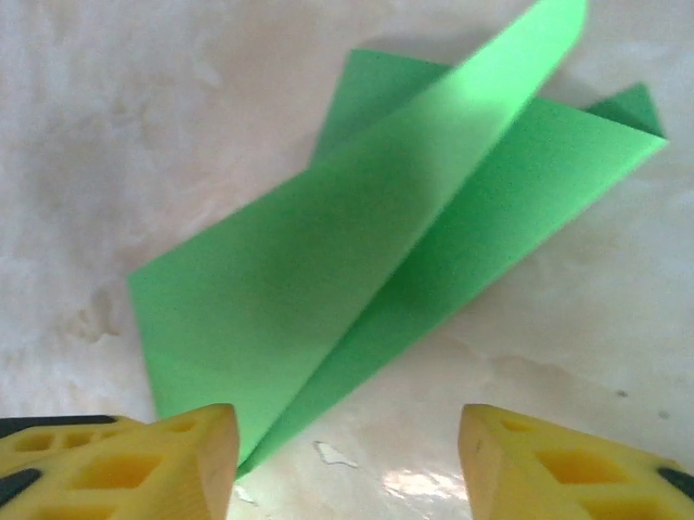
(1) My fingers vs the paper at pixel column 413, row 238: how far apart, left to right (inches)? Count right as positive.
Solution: 0.7
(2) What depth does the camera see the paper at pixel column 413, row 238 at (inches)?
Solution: 4.5
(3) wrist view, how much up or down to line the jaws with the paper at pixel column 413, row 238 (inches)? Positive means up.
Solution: 1.2
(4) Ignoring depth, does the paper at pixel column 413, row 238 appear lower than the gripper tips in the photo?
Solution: no
